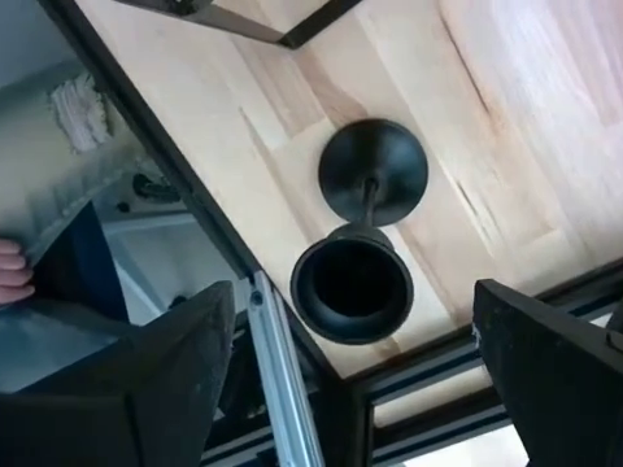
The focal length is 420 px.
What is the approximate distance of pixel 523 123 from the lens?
247mm

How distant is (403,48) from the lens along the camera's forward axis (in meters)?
0.243

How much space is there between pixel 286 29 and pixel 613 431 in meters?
0.248

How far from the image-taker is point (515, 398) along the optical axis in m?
0.087

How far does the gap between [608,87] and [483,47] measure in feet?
0.245

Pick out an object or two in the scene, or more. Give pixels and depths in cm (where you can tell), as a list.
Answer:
- pale wooden table [560,117]: 24.3 cm
- black metal candle stick holder [360,247]

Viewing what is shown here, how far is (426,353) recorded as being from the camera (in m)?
0.306

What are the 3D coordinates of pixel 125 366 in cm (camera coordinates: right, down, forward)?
(-2.8, 2.0, 6.5)

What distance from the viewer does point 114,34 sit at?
0.265m

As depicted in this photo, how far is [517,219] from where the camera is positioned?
26.7 cm

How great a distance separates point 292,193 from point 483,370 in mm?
187

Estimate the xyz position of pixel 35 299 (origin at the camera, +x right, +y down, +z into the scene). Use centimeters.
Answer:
(-46.7, 11.1, 72.5)

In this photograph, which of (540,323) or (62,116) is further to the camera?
(62,116)

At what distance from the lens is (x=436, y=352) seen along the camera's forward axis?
11.87 inches

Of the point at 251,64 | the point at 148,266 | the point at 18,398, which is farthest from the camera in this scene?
the point at 148,266

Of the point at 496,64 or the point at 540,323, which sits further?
the point at 496,64

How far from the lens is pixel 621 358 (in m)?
0.064

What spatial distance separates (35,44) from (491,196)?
4.027ft
